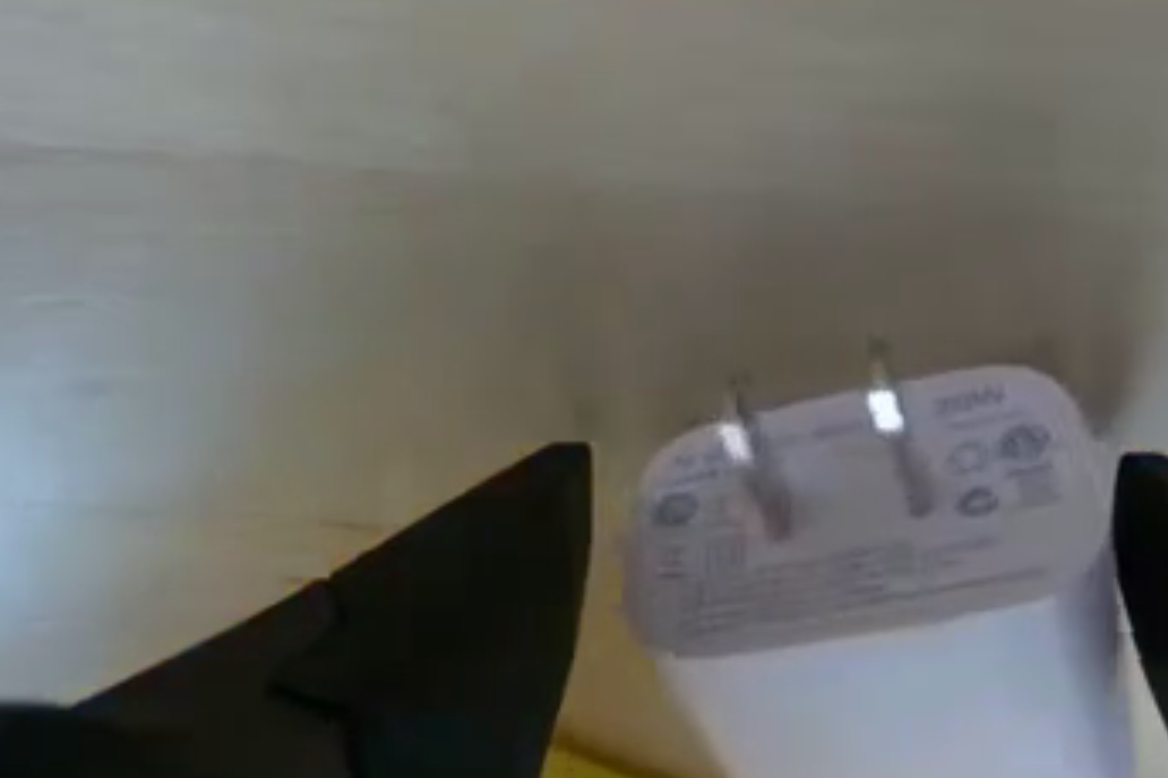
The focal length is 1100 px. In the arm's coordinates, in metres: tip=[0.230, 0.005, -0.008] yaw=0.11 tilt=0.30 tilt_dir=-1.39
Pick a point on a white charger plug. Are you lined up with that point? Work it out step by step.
White charger plug: at (891, 599)
Spot straight below the gripper: (848, 495)
Offset right in the picture ≈ 0.002 m
Offset up in the picture ≈ 0.008 m (measured in the arm's xy plane; from this camera angle, the point appears below the landing spot)
Picture right, in the arm's axes = (cos(yaw), sin(yaw)) = (cos(0.11), sin(0.11)) = (0.994, 0.110)
Picture up, in the arm's axes = (-sin(yaw), cos(yaw)) = (-0.110, 0.994)
Move = offset right × picture right + offset up × picture up = 0.002 × (0.994, 0.110) + 0.008 × (-0.110, 0.994) = (0.001, 0.008) m
Target = tip + move = (0.230, 0.005) + (0.001, 0.008) = (0.231, 0.013) m
Distance to move = √(0.001² + 0.008²) = 0.008 m
Lined up (within 0.02 m)? 0.008 < 0.02, so yes
